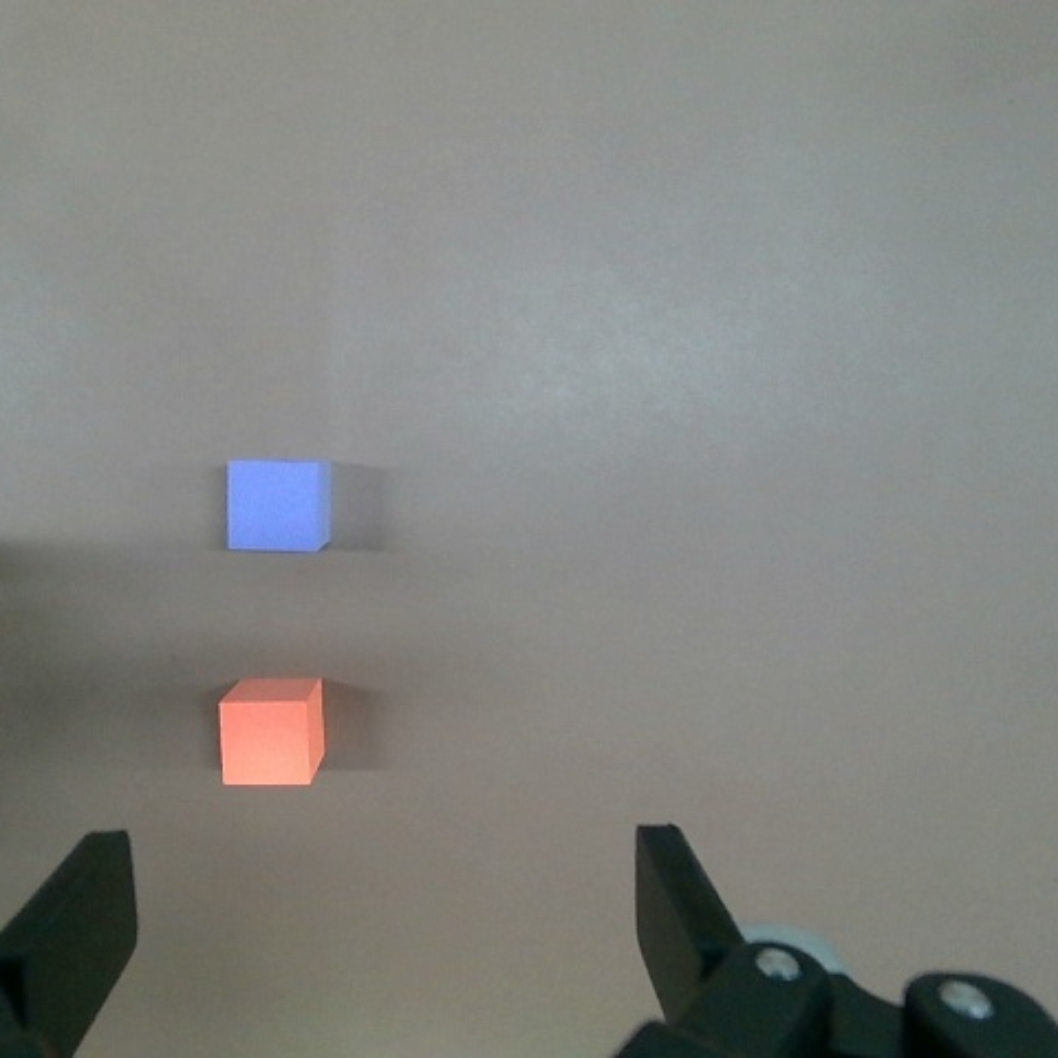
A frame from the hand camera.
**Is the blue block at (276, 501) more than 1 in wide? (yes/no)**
yes

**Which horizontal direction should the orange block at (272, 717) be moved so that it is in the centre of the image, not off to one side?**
right

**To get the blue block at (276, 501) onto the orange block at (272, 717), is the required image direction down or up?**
down

